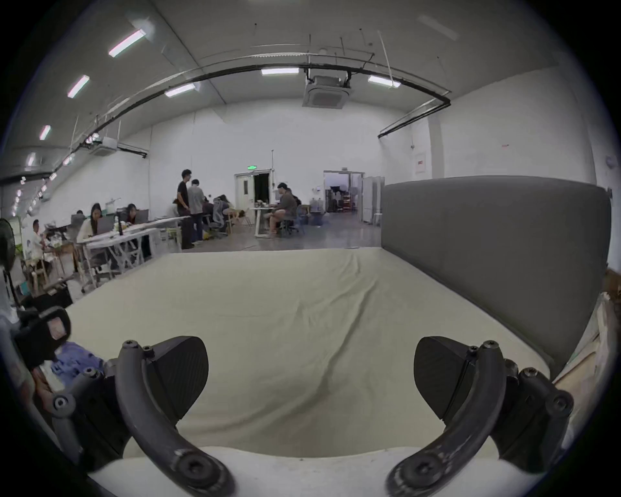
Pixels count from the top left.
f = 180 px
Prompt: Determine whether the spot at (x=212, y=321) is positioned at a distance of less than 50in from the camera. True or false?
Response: True.

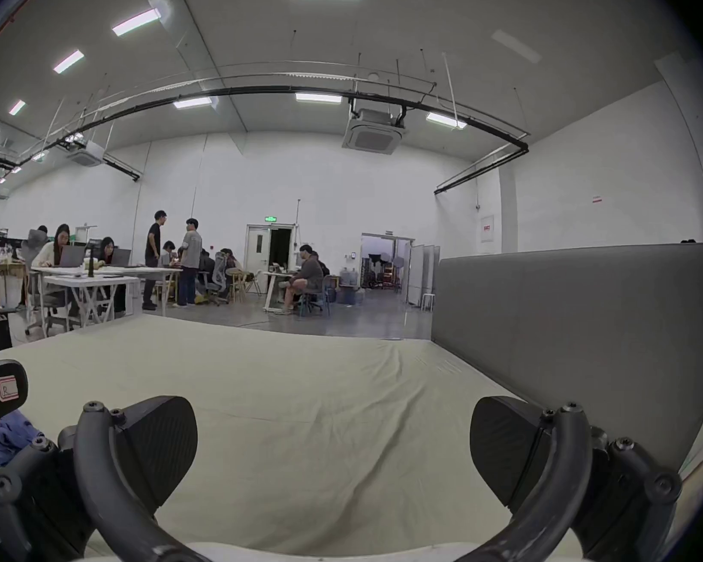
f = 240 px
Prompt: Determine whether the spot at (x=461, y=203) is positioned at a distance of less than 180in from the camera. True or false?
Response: False.

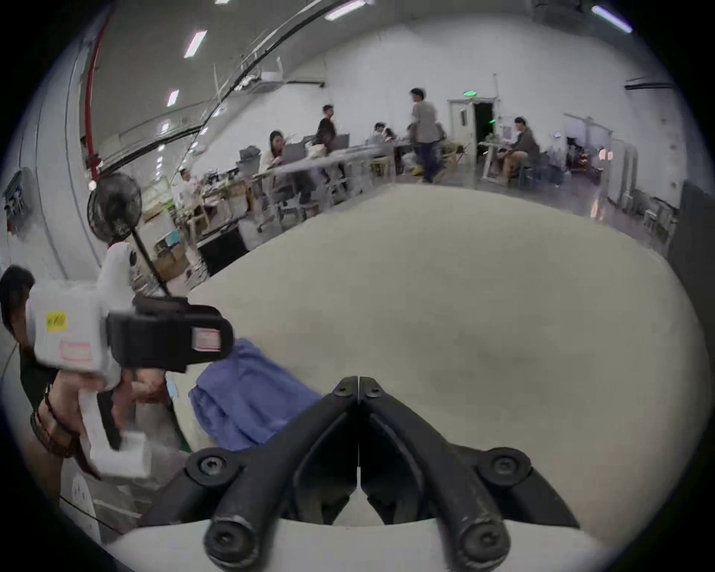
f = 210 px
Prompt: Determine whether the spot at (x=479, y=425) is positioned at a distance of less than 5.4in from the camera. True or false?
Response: False.

